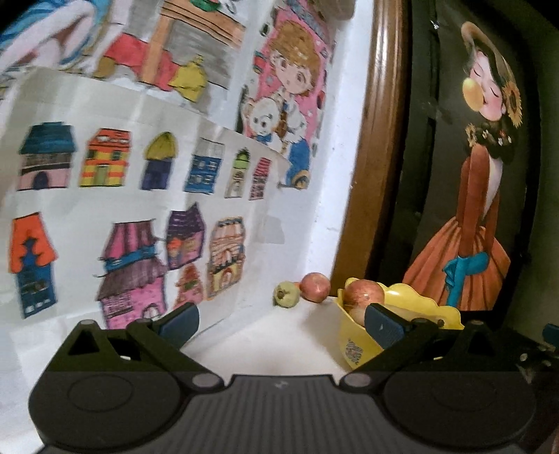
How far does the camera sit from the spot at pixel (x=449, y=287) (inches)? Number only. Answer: 31.7
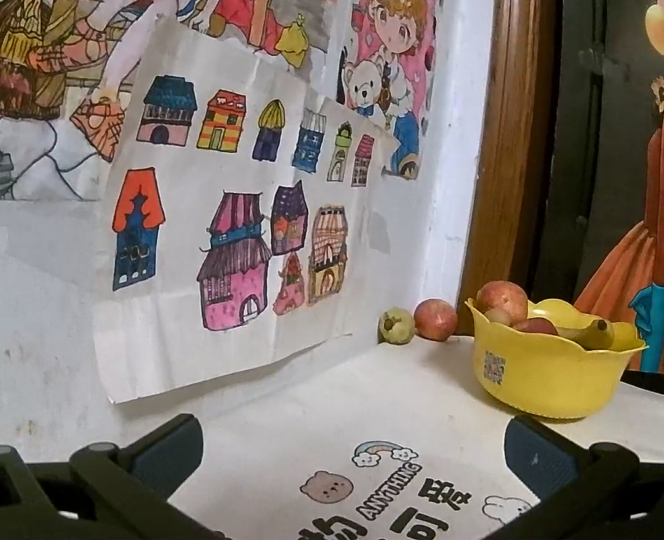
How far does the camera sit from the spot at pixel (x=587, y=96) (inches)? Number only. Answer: 33.0
